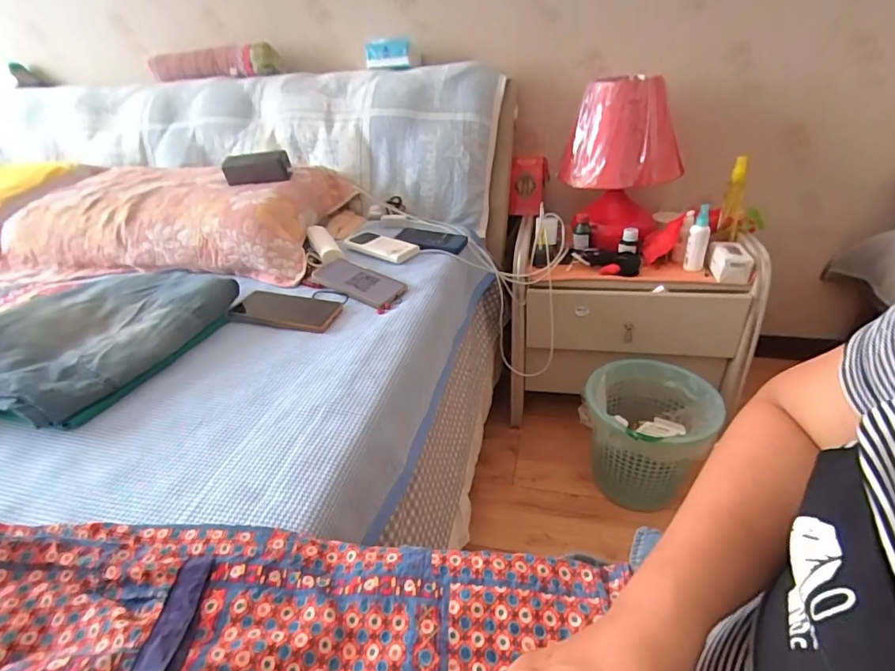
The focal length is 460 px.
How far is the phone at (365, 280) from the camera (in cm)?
81.3
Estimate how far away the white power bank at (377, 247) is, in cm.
93.1
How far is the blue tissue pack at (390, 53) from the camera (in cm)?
113.2
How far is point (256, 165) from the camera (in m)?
0.947
